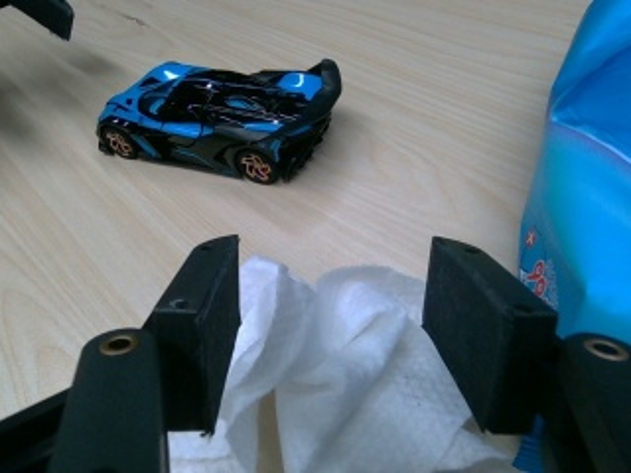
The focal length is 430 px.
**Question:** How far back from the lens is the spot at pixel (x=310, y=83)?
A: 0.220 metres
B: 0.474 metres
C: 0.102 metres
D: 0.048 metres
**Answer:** A

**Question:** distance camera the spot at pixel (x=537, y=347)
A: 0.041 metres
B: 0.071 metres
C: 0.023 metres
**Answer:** B

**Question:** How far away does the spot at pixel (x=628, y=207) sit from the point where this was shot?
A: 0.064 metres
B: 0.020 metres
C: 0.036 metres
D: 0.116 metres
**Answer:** D

